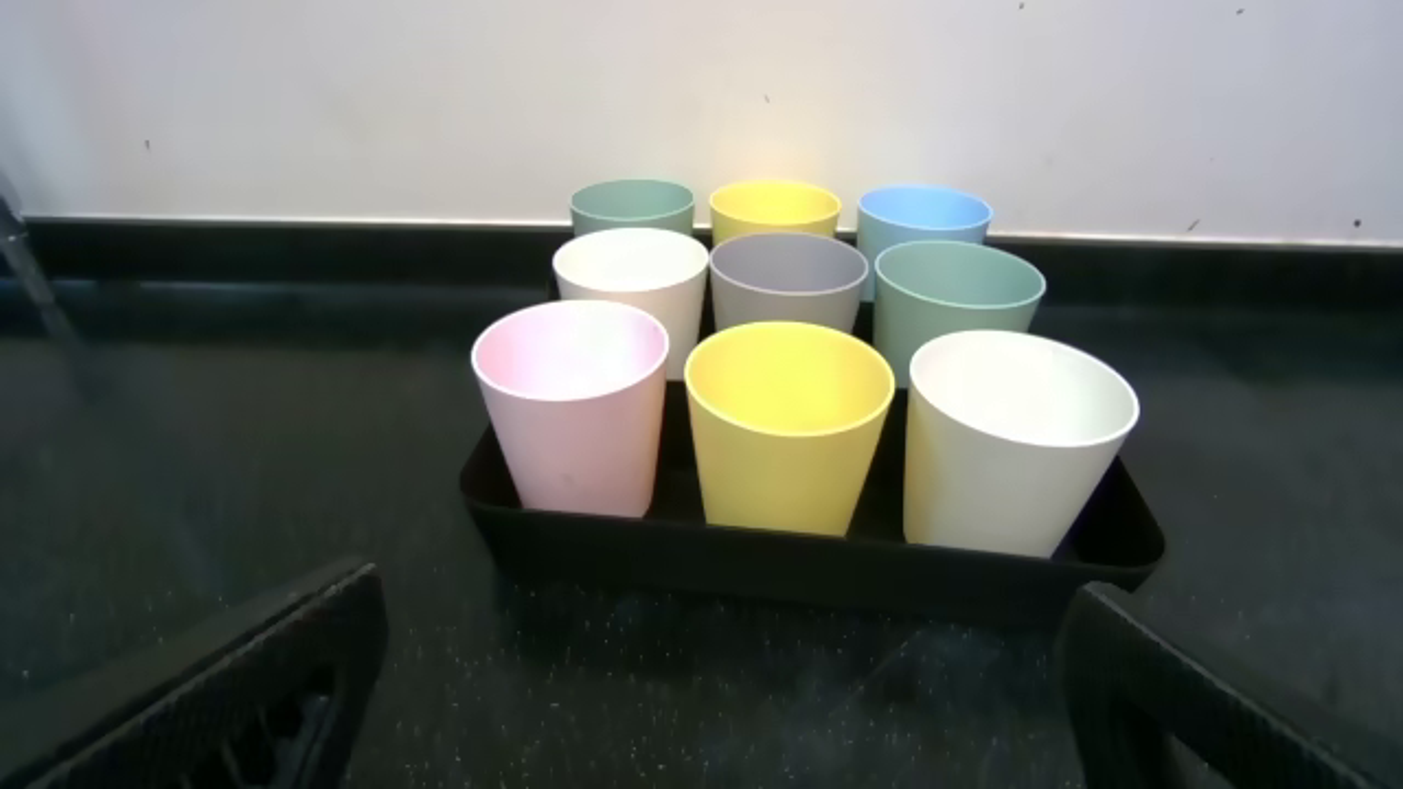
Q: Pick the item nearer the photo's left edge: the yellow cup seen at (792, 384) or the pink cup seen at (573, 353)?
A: The pink cup.
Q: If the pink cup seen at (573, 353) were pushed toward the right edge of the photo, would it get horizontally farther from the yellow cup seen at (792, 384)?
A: No.
